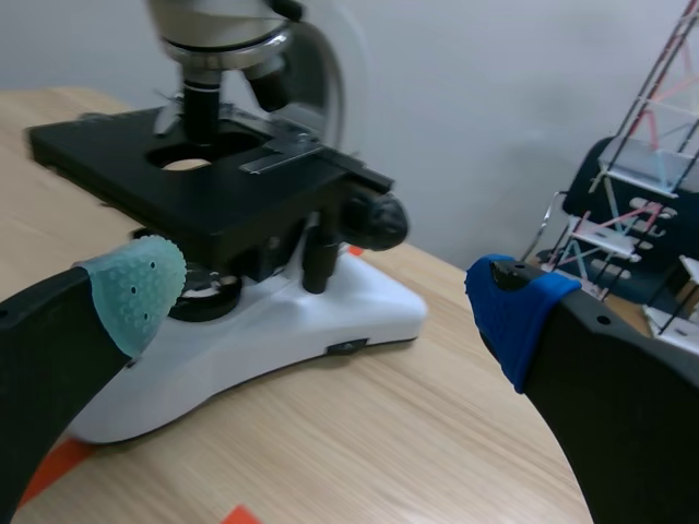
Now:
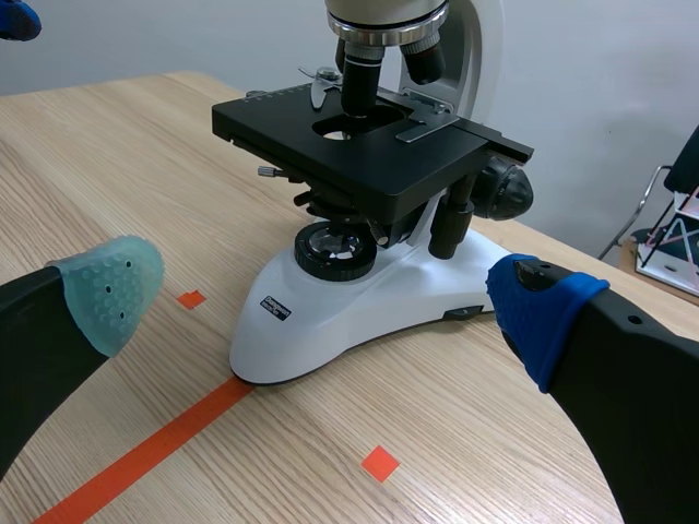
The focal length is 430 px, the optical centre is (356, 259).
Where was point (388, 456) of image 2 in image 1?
[249, 516]
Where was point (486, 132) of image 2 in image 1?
[347, 162]
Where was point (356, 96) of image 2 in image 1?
[198, 123]
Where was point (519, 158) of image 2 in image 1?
[378, 190]
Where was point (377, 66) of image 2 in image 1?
[215, 91]
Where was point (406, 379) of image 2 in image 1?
[282, 423]
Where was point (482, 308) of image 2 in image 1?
[366, 341]
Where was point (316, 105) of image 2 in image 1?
[160, 131]
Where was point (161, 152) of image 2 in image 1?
[28, 173]
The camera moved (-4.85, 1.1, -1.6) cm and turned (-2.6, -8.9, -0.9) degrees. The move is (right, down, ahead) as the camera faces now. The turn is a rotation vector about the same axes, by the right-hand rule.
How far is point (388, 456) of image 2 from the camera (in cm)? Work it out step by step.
In image 1: (249, 516)
Lens distortion: small
Without the rotation = (249, 516) rotated by (2.6, 8.9, 0.9) degrees = (316, 483)
Disparity in x = 316 - 388 = -72 px
Pixels from centre = 316 - 356 = -40 px
Depth = (focal length × move right - pixels from centre × move ahead) / disparity = (430 × (-4.85) - (-40) × (-1.6)) / (-72) = (-2085.5 - 64) / (-72) = -2149.5 / (-72) = 29.9 cm
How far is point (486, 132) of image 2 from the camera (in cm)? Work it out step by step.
In image 1: (347, 162)
Lens distortion: small
Without the rotation = (347, 162) rotated by (2.6, 8.9, 0.9) degrees = (416, 141)
Disparity in x = 416 - 486 = -70 px
Pixels from centre = 416 - 356 = 60 px
Depth = (focal length × move right - pixels from centre × move ahead) / disparity = (430 × (-4.85) - 60 × (-1.6)) / (-70) = (-2085.5 - (-96)) / (-70) = -1989.5 / (-70) = 28.4 cm
